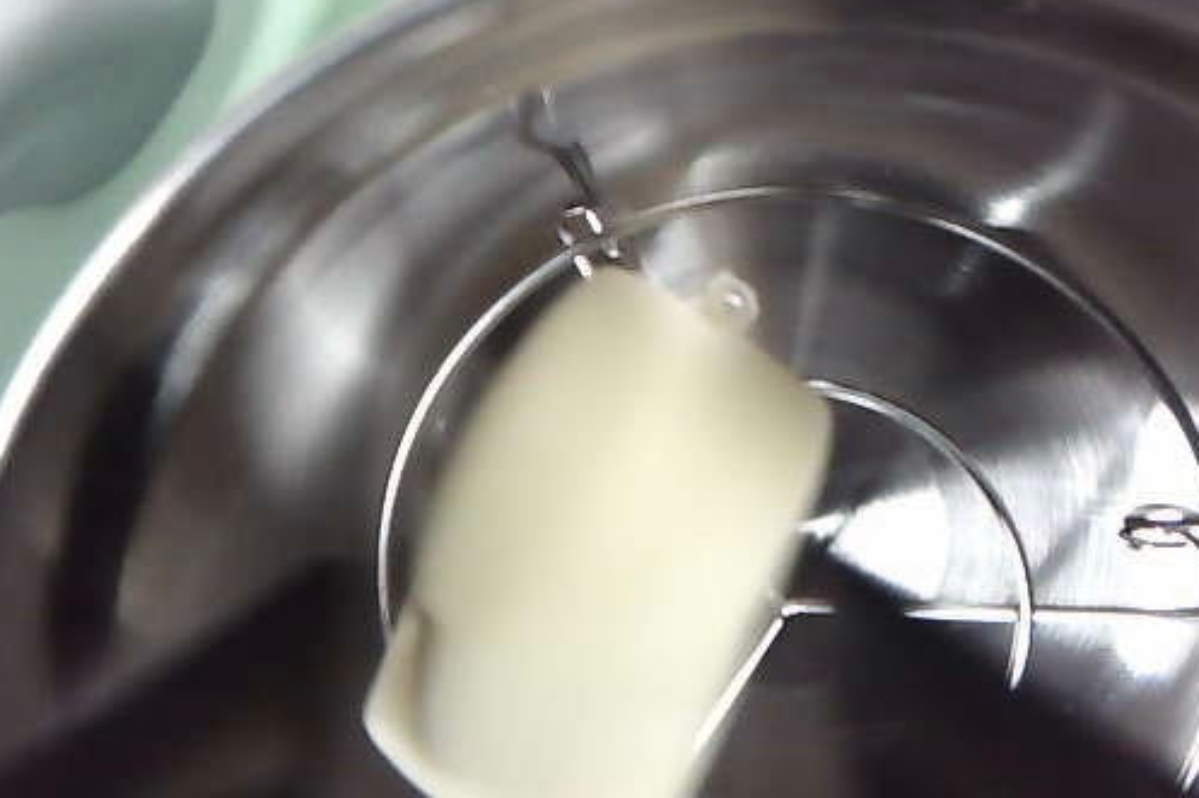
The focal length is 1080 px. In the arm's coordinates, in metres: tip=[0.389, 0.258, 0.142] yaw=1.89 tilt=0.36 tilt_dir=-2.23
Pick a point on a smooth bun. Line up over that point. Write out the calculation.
Smooth bun: pixel (594, 579)
Where the gripper would land: (585, 592)
Gap right in the picture ≈ 0.004 m
Gap up in the picture ≈ 0.007 m
Picture right, in the arm's axes = (cos(yaw), sin(yaw)) = (cos(1.89), sin(1.89)) = (-0.314, 0.949)
Picture up, in the arm's axes = (-sin(yaw), cos(yaw)) = (-0.949, -0.314)
Move = gap right · picture right + gap up · picture up = 0.004 · (-0.314, 0.949) + 0.007 · (-0.949, -0.314) = (-0.008, 0.002) m
Target = tip + move = (0.389, 0.258) + (-0.008, 0.002) = (0.381, 0.260) m
Distance to move = √((-0.008)² + 0.002²) = 0.008 m
Already lined up (within 0.02 m)? 0.008 < 0.02, so yes
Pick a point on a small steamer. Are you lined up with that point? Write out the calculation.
Small steamer: pixel (838, 196)
Where the gripper would land: (585, 592)
Gap right in the picture ≈ 0.026 m
Gap up in the picture ≈ 0.045 m
Picture right, in the arm's axes = (cos(yaw), sin(yaw)) = (cos(1.89), sin(1.89)) = (-0.314, 0.949)
Picture up, in the arm's axes = (-sin(yaw), cos(yaw)) = (-0.949, -0.314)
Move = gap right · picture right + gap up · picture up = 0.026 · (-0.314, 0.949) + 0.045 · (-0.949, -0.314) = (-0.051, 0.011) m
Target = tip + move = (0.389, 0.258) + (-0.051, 0.011) = (0.338, 0.269) m
Distance to move = √((-0.051)² + 0.011²) = 0.052 m
Lined up (within 0.02 m)? 0.052 ≥ 0.02, so no
